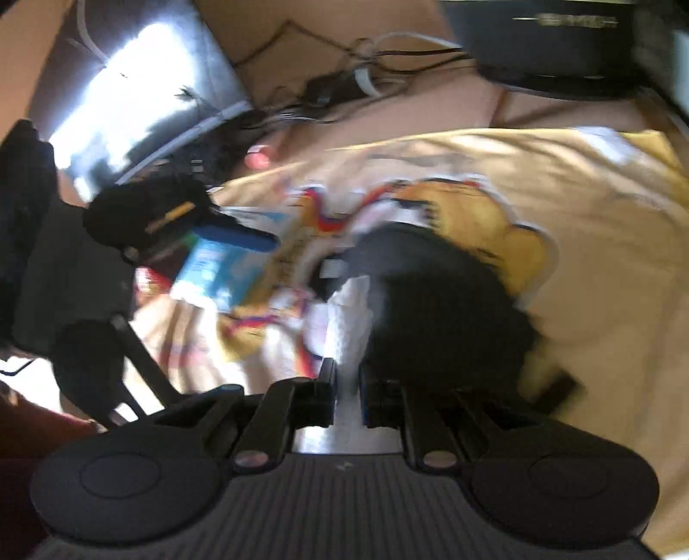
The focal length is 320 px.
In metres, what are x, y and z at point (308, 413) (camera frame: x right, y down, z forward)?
(-0.011, 0.038, 0.091)

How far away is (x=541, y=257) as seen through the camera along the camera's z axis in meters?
0.189

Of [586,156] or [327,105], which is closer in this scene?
[586,156]

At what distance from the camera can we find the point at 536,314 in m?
0.171

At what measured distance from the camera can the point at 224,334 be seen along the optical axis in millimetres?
280

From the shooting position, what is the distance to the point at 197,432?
0.193 feet

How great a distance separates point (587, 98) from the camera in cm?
16.7

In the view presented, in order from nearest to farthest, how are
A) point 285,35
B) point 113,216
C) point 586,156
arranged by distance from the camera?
point 113,216 < point 586,156 < point 285,35

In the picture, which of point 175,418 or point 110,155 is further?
point 110,155

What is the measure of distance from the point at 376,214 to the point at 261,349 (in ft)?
0.498

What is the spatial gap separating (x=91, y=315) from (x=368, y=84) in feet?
1.304

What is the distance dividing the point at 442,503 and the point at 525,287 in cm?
17.7

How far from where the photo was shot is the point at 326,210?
316 millimetres

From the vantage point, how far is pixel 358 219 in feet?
0.942

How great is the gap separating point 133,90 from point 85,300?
0.469 m

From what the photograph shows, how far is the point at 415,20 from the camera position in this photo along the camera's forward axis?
1.087ft

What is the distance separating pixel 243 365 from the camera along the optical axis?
0.823ft

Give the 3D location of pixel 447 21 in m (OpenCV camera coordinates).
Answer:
(0.096, -0.246, 0.209)

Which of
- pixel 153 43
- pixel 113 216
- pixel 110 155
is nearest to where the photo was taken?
pixel 113 216

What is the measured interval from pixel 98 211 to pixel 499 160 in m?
0.306

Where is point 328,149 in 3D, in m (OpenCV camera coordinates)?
(-0.019, -0.179, 0.391)

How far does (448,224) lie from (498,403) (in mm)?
186

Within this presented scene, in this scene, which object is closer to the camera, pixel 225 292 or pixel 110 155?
pixel 225 292
